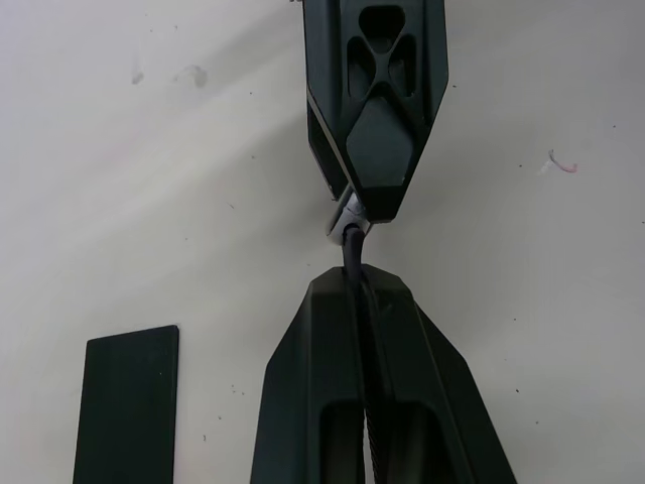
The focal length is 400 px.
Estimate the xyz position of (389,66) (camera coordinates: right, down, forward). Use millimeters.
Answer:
(13, -35, 78)

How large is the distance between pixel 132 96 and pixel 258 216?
0.139m

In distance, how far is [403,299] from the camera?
0.077 metres

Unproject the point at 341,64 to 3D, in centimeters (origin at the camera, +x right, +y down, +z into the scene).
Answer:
(0.3, -3.4, 7.7)

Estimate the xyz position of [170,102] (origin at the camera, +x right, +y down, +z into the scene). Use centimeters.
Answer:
(-9.1, -8.3, 23.5)

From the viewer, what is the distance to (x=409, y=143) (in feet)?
0.264

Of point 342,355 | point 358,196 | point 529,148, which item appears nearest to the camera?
point 342,355

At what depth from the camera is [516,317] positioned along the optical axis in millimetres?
132

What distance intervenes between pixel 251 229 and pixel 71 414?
12.9cm

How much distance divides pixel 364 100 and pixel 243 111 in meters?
0.147

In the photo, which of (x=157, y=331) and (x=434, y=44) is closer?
(x=434, y=44)

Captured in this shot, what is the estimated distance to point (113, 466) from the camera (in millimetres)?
173

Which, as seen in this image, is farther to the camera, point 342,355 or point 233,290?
point 233,290

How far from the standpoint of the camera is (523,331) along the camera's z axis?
0.428 feet

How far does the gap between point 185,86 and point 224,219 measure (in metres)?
0.098

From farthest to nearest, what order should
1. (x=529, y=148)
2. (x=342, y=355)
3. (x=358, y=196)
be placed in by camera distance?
(x=529, y=148) > (x=358, y=196) > (x=342, y=355)

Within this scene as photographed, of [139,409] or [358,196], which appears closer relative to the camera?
[358,196]

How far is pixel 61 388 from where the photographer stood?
0.200 meters

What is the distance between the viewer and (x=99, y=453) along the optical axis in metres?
0.178

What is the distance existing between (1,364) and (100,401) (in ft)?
0.274

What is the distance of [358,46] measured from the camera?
0.255 ft

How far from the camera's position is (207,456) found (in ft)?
0.522
